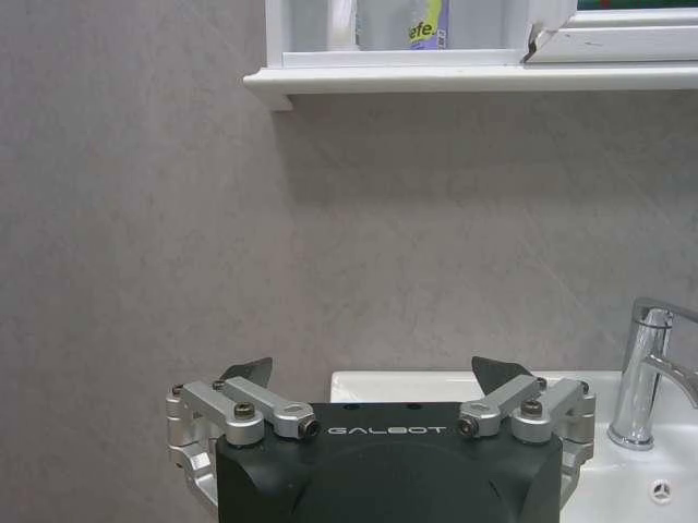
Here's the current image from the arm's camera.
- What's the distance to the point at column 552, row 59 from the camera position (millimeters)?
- approximately 440 mm
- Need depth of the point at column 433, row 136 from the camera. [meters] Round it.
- approximately 0.56 m
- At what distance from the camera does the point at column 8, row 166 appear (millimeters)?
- approximately 597 mm
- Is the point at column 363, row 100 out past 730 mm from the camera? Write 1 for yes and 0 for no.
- 0
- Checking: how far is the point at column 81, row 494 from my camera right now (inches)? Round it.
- approximately 27 in
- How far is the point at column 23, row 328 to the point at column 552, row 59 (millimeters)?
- approximately 786 mm
